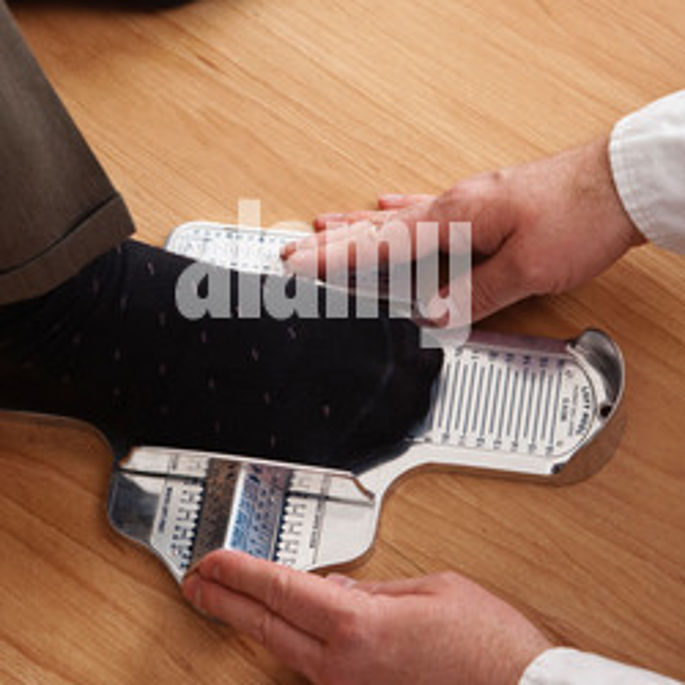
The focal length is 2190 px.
depth reading for the metal brannock device at (x=341, y=505): 42.6 inches.
distance camera to the spot at (x=631, y=557): 42.1 inches.
distance camera to the spot at (x=108, y=420): 42.9 inches.
the spot at (x=631, y=557) / the metal brannock device at (x=341, y=505) distance: 5.7 inches.
the spot at (x=1, y=431) camera depth: 43.6 inches.
